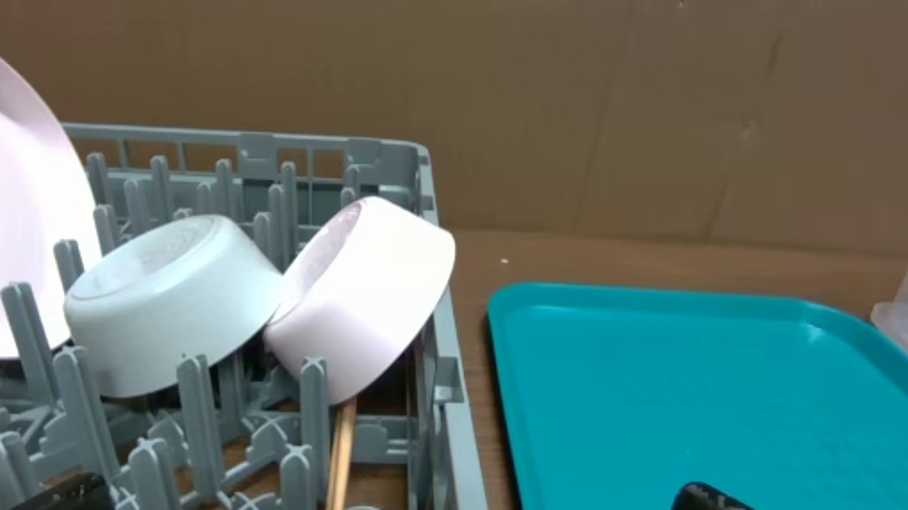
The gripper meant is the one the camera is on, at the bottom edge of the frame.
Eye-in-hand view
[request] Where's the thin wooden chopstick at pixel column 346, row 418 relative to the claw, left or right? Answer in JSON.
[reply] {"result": "left"}
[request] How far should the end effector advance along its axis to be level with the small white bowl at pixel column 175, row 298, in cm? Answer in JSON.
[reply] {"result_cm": 16.9}
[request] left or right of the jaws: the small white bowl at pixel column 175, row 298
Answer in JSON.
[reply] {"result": "left"}
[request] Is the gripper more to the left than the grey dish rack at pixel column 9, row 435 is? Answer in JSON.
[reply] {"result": false}
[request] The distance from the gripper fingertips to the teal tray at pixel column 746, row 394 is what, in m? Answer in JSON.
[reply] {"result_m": 0.379}
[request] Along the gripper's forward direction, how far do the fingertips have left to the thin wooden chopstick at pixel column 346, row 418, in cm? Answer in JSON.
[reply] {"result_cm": 15.6}
